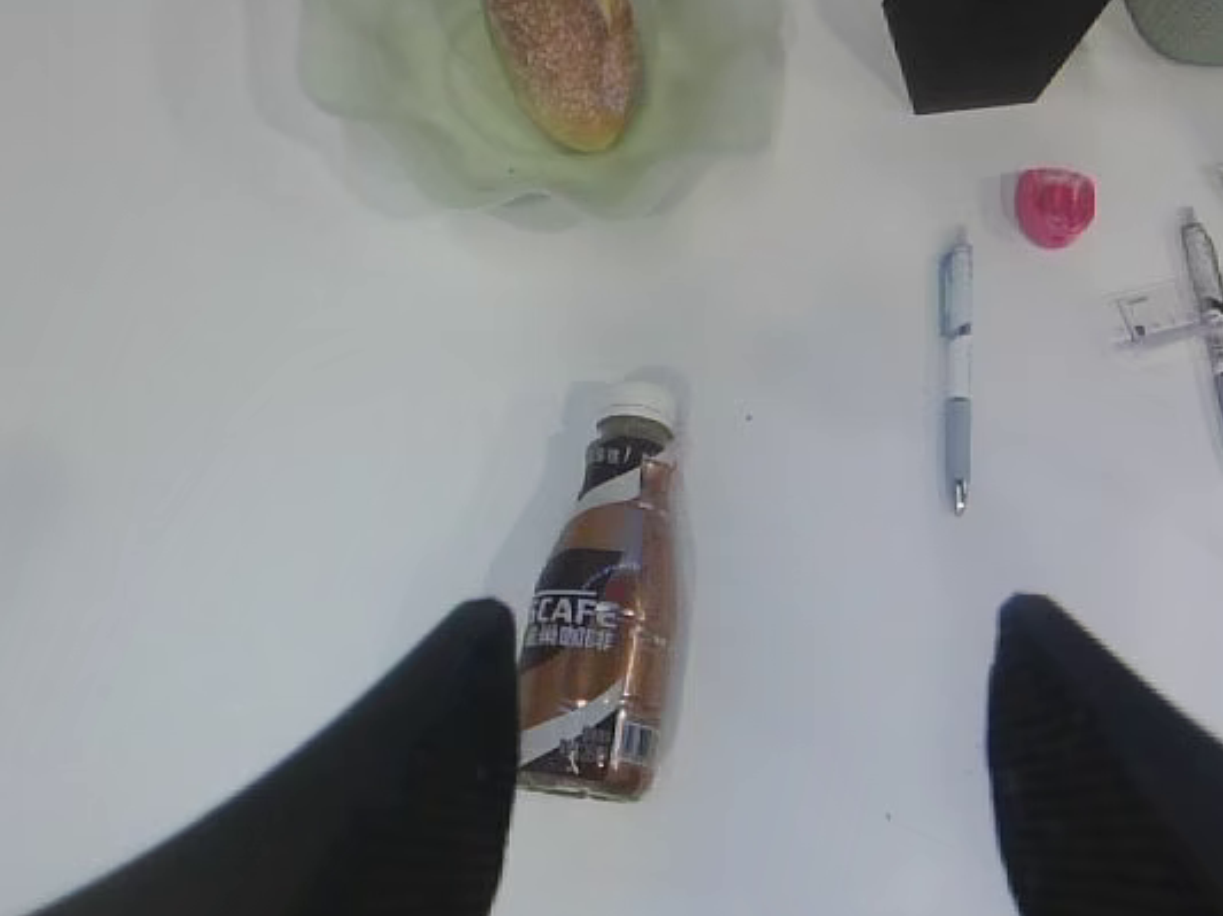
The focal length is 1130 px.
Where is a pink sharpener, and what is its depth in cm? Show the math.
Position in the image: (1052, 198)
Edges: (1055, 168), (1055, 246)
Span in the image = 246 - 168 = 78 px
True span: about 4.0 cm
Distance from the camera = focal length * true span / span in the image = 1130 * 4.0 / 78 = 57.9 cm
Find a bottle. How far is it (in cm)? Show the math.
Position in the image: (604, 607)
Edges: (578, 793), (636, 384)
Span in the image = sqrt((636 - 578)^2 + (793 - 384)^2) = 413 px
True span: about 16.4 cm
Distance from the camera = focal length * true span / span in the image = 1130 * 16.4 / 413 = 44.9 cm
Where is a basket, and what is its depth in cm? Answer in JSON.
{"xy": [1205, 3], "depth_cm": 58.6}
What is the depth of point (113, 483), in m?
0.460
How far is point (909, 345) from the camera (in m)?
0.547
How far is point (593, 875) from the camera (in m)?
0.443
